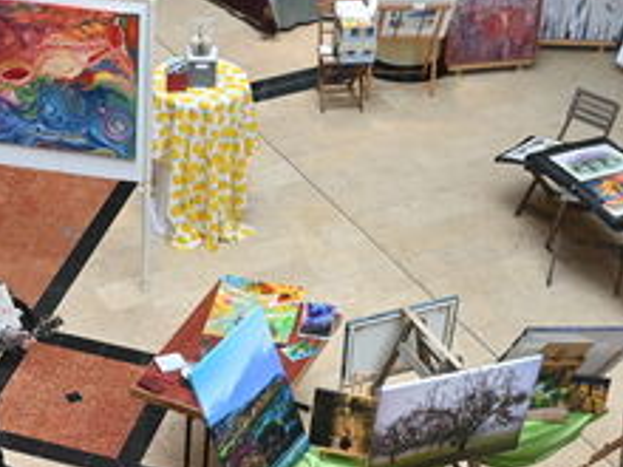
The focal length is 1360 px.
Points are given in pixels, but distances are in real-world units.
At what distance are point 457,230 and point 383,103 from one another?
1.99 metres

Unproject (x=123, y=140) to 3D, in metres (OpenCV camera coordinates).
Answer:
(-1.21, -0.60, 8.73)

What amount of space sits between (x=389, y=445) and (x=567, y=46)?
7.28 metres

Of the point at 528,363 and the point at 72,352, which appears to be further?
the point at 72,352

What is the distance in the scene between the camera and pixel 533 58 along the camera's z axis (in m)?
12.4

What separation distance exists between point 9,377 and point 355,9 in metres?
4.68

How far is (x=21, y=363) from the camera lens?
8.45 m

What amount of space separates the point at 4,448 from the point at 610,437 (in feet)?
11.9

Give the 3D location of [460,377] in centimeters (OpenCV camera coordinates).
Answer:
(65, 64, 616)

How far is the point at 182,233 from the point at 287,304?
6.26ft

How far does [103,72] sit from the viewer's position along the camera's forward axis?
8.48m

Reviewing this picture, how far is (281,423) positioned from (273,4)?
654 cm

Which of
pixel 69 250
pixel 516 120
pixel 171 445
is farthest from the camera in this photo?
pixel 516 120

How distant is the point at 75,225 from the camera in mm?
9772

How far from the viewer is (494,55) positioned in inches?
484

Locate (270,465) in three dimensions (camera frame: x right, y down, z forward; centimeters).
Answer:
(-20, 111, 653)

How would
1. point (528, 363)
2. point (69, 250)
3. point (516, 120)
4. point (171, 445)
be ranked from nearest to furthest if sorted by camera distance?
point (528, 363) → point (171, 445) → point (69, 250) → point (516, 120)

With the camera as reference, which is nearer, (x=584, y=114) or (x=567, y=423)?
(x=567, y=423)

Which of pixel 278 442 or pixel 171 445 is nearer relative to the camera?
pixel 278 442

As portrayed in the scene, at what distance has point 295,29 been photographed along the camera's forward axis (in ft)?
41.8

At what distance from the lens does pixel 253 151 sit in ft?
32.4

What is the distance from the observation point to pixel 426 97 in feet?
39.0

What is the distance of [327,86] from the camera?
1163 centimetres
